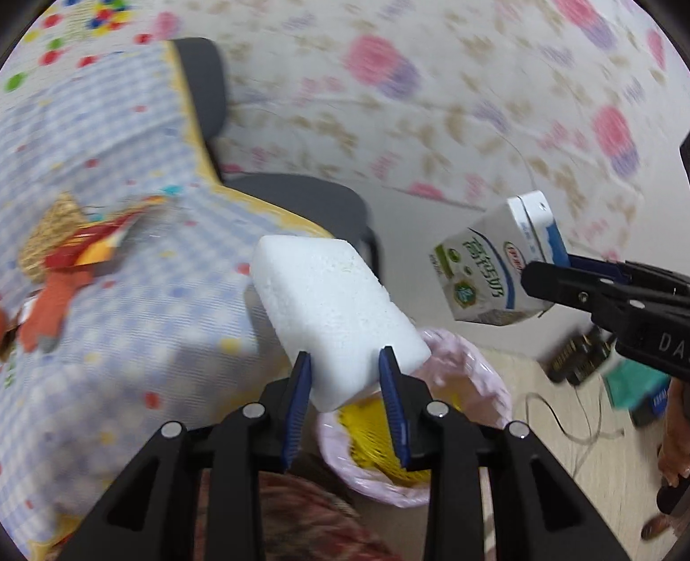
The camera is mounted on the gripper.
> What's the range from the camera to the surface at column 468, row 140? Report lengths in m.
The surface at column 468, row 140 sits about 0.438 m away.
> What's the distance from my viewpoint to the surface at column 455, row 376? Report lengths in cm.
Maybe 41.4 cm.
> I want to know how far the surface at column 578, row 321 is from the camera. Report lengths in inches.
The camera is 21.8 in from the surface at column 578, row 321.
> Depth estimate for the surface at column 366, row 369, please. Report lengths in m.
About 0.123 m from the camera.
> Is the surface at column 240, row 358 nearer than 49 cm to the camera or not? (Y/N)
Y
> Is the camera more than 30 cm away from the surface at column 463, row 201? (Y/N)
Y
